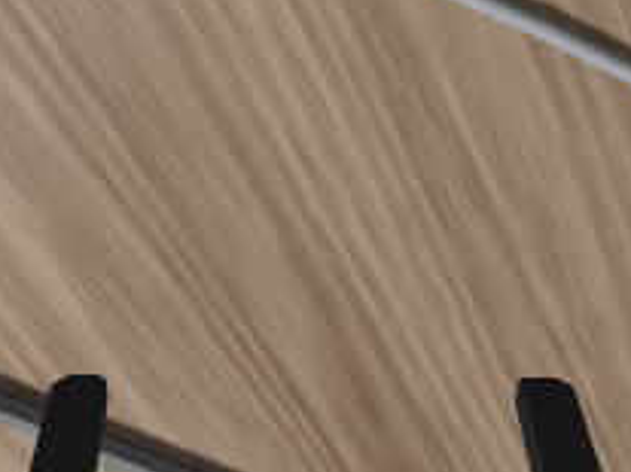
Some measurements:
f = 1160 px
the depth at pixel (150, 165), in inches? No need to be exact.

9 inches

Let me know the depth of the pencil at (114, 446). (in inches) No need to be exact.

10 inches

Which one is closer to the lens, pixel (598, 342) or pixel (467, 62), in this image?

pixel (467, 62)

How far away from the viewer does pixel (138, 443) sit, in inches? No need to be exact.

11 inches

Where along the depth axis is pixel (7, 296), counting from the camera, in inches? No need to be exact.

9 inches

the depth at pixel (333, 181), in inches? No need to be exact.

9 inches

